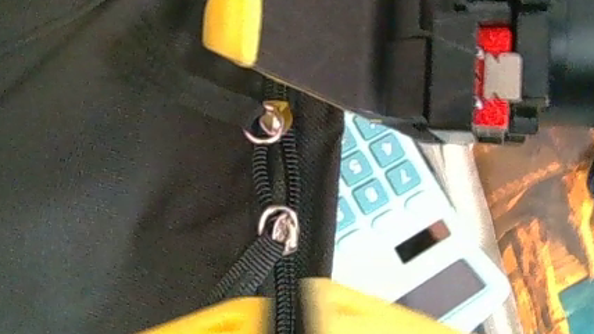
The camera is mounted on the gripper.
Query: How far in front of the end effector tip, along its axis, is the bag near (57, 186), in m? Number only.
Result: 0.074
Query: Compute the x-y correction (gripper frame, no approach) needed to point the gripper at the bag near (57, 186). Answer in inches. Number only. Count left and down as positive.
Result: [2.8, 1.0]
